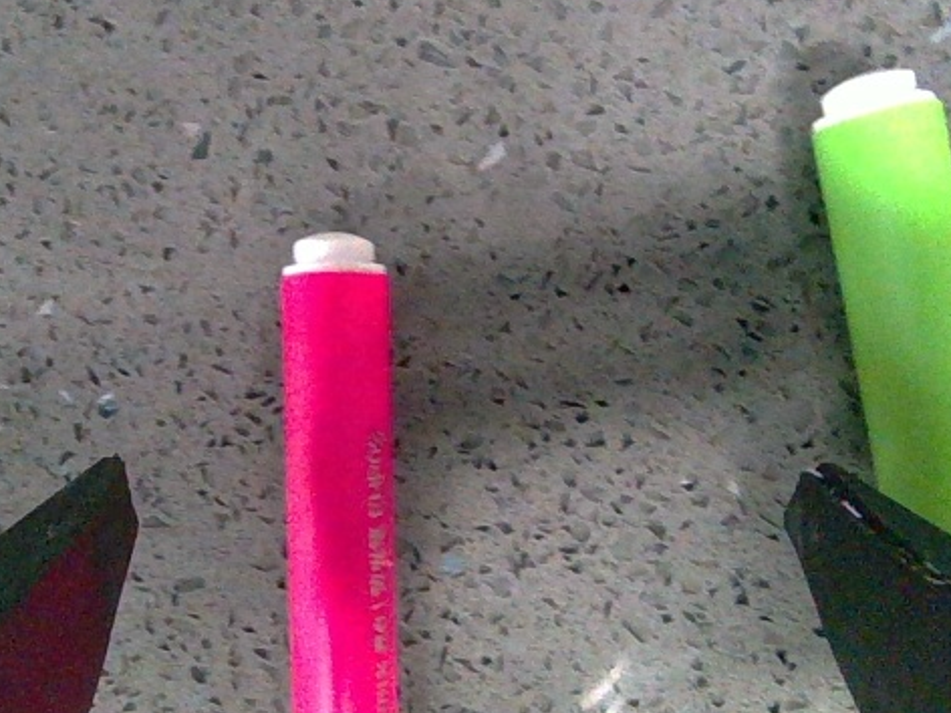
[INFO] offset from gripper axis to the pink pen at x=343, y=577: left 0.5 inches, down 0.7 inches
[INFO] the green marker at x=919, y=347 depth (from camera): 4.0 inches
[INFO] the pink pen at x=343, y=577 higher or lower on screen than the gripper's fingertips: lower
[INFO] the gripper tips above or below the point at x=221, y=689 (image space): above
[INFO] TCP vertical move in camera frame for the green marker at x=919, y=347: up
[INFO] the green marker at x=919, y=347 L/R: right
